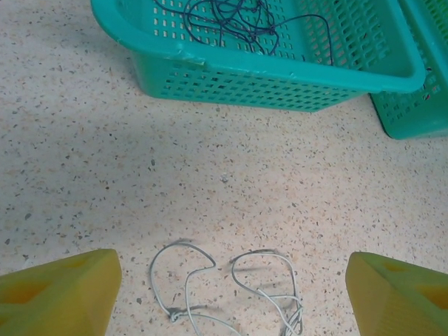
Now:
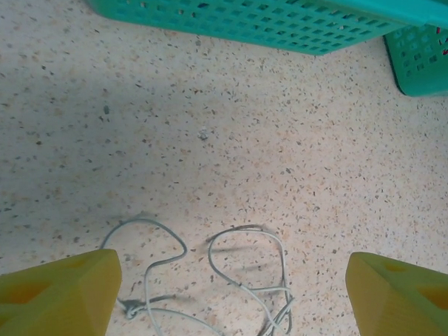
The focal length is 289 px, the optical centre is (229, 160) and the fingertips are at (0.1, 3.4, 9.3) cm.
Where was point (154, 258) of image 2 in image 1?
[190, 275]
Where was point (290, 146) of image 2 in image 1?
[294, 185]
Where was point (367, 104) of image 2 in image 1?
[358, 148]
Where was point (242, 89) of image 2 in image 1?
[253, 142]
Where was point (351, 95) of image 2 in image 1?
[344, 141]
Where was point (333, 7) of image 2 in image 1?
[314, 83]
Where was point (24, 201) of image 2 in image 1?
[97, 230]
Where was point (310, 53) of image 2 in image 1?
[306, 111]
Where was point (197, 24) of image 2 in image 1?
[217, 97]
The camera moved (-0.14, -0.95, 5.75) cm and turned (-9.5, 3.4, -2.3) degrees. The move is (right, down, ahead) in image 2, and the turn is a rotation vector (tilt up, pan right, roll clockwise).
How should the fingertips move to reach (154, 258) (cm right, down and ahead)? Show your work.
Match in image 1: (190, 275)
Lens distortion: small
Without the rotation = (190, 275) rotated by (9.5, -3.4, 2.3) degrees = (171, 221)
Shift in y = 221 - 258 = -37 px
Pixels from centre = 221 - 160 = 61 px
Depth = (focal length * move down - pixels from centre * move ahead) / shift = (289 * (-0.95) - 61 * 5.75) / (-37) = (-274.55 - 350.75) / (-37) = -625.3 / (-37) = 16.9 cm
Right of the camera = (x - centre x) * depth / focal length = (154 - 229) * 16.9 / 289 = -4.4 cm
Down from the camera = (y - centre y) * depth / focal length = (258 - 160) * 16.9 / 289 = 5.7 cm
From the fingertips = (right, down, depth) - fingertips = (-4.4, 5.7, 16.9) - (0.1, 3.4, 9.3) = (-4.5, 2.3, 7.6) cm
If I closed now, would that point be between the fingertips? no
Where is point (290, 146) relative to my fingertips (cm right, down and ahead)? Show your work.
Match in image 1: (294, 185)
Lens distortion: small
Without the rotation = (294, 185) rotated by (9.5, -3.4, 2.3) degrees = (276, 139)
Shift in x = 276 - 290 = -14 px
Pixels from centre = 276 - 229 = 47 px
Depth = (focal length * move right - pixels from centre * move ahead) / shift = (289 * (-0.14) - 47 * 5.75) / (-14) = (-40.46 - 270.25) / (-14) = -310.71 / (-14) = 22.2 cm
Right of the camera = (x - centre x) * depth / focal length = (290 - 229) * 22.2 / 289 = 4.7 cm
Down from the camera = (y - centre y) * depth / focal length = (146 - 160) * 22.2 / 289 = -1.1 cm
From the fingertips = (right, down, depth) - fingertips = (4.7, -1.1, 22.2) - (0.1, 3.4, 9.3) = (4.6, -4.5, 12.9) cm
If I closed now, would that point be between the fingertips? no
